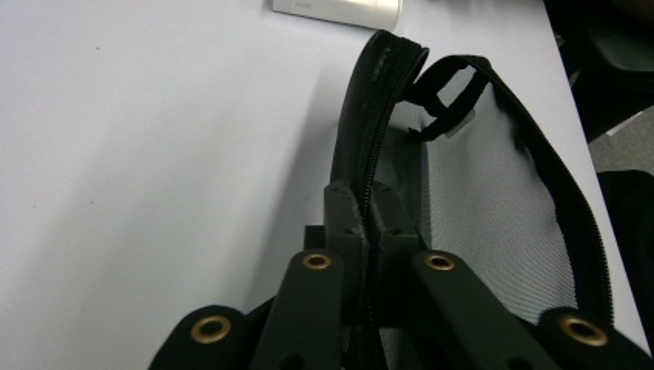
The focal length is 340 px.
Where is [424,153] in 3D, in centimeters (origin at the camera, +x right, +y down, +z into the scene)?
(6.1, -2.0, 21.1)

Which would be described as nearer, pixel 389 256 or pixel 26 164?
pixel 389 256

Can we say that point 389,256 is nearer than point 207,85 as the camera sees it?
Yes

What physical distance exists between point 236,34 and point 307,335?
211 mm

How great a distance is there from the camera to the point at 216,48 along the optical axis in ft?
0.680

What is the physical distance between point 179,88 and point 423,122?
149mm

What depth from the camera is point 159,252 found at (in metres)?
0.147

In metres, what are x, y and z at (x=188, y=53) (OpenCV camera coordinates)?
(-0.083, -0.080, 0.201)

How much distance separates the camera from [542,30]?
0.310m

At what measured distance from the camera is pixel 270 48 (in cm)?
21.7

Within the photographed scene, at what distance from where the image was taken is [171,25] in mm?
207

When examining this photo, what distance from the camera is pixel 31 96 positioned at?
16.6cm

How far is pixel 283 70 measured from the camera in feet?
0.694

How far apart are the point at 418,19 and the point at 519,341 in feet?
0.909

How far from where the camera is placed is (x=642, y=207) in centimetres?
32.0

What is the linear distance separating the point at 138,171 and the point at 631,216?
0.415 m

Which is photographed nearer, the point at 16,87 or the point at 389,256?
the point at 389,256

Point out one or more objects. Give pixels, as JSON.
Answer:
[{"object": "pouch", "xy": [494, 201]}]
